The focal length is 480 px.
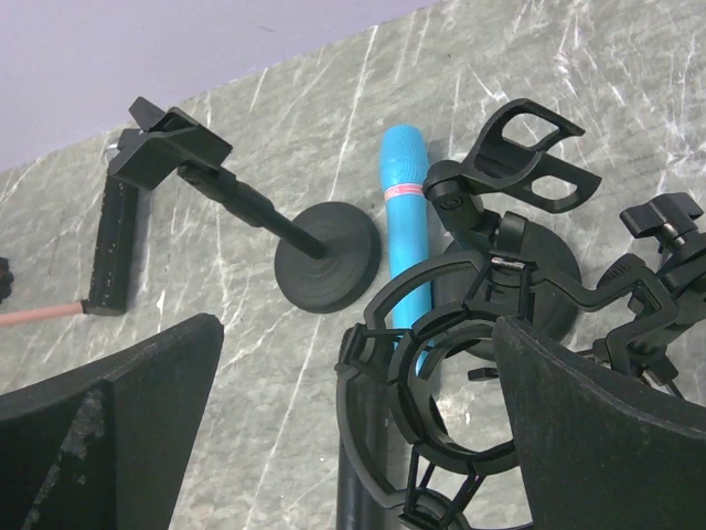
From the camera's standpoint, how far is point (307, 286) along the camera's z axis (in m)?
0.45

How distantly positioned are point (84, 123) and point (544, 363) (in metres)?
0.79

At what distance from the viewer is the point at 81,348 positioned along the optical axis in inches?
23.21

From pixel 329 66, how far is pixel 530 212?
0.985 ft

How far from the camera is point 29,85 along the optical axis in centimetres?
65.3

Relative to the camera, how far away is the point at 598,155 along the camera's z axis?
1.237ft

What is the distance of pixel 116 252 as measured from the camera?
1.870 ft

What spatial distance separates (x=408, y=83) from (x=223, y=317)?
30.9 cm

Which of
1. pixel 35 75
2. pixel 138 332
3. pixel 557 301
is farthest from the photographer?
pixel 35 75

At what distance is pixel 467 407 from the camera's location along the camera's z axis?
0.36 meters

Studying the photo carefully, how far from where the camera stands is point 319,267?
1.465 feet

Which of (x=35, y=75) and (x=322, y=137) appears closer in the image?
(x=322, y=137)

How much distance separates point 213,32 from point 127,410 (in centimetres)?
56.5

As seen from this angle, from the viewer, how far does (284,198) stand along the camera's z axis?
0.52m

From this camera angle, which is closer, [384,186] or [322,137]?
[384,186]

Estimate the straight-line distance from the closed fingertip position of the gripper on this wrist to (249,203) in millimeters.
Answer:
222

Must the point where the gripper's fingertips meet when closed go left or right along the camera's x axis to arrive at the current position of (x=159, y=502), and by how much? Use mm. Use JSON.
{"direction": "left", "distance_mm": 44}

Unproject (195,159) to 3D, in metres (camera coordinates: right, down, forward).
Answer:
(-0.090, -0.061, 0.279)

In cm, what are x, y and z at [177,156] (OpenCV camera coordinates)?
(-10.3, -6.4, 28.3)

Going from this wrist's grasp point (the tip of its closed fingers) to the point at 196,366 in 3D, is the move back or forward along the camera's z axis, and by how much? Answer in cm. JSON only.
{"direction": "back", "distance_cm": 1.8}

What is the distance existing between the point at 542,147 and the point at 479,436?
0.22 metres

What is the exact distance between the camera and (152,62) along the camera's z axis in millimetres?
606

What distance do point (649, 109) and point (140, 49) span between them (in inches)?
21.95

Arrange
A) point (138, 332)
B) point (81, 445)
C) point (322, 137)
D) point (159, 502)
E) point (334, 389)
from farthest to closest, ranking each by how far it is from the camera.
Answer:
point (138, 332) > point (322, 137) > point (334, 389) > point (159, 502) > point (81, 445)

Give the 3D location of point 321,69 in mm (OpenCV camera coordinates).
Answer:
(-36, -227, 554)

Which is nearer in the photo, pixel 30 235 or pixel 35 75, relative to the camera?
pixel 35 75

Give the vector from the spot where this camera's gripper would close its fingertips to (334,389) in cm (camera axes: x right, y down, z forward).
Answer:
(-1.6, 9.0, 27.0)
